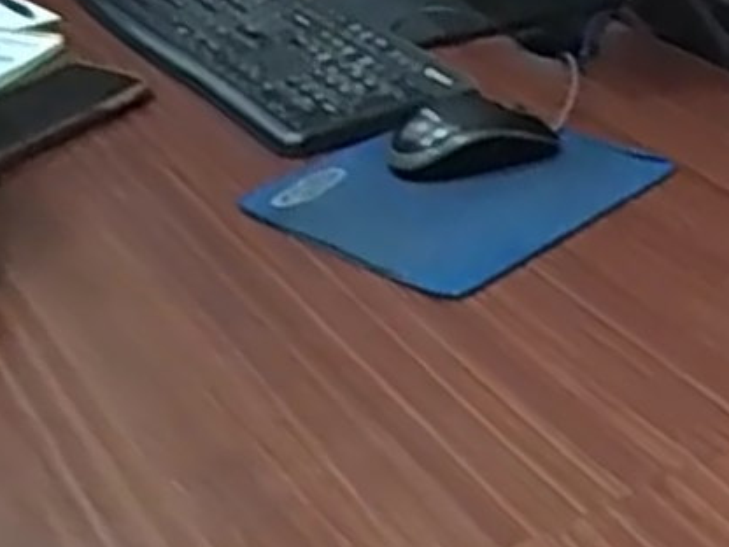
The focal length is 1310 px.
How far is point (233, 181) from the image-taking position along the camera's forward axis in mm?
807

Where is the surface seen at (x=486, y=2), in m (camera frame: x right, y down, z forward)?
(0.095, -0.211, 1.020)

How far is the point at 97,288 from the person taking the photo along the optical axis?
2.278 feet

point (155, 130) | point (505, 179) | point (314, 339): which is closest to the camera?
point (314, 339)

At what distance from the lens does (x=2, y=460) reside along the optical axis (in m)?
0.592

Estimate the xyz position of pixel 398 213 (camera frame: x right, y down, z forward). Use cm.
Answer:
(2.1, -3.6, 78.2)

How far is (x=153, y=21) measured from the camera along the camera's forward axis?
105.5cm

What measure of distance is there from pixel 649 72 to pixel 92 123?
37.9cm

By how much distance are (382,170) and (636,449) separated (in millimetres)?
309

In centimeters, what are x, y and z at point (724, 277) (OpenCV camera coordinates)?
(19.7, 0.2, 69.8)

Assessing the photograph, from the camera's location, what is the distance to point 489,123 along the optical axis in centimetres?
82.8

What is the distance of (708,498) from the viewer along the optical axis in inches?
20.93

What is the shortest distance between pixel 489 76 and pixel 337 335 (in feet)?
1.318

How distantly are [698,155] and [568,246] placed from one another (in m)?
0.131

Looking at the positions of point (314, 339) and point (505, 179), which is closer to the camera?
point (314, 339)

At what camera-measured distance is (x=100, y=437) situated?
0.618 m

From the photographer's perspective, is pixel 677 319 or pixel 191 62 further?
pixel 191 62

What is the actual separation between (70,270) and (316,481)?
221 mm

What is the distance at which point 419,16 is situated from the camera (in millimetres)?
1032

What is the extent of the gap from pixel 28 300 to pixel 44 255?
35 mm

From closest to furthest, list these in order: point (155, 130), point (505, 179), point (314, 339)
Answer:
point (314, 339), point (505, 179), point (155, 130)

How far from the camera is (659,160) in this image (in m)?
0.804

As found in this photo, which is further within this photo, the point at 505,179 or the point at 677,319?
the point at 505,179
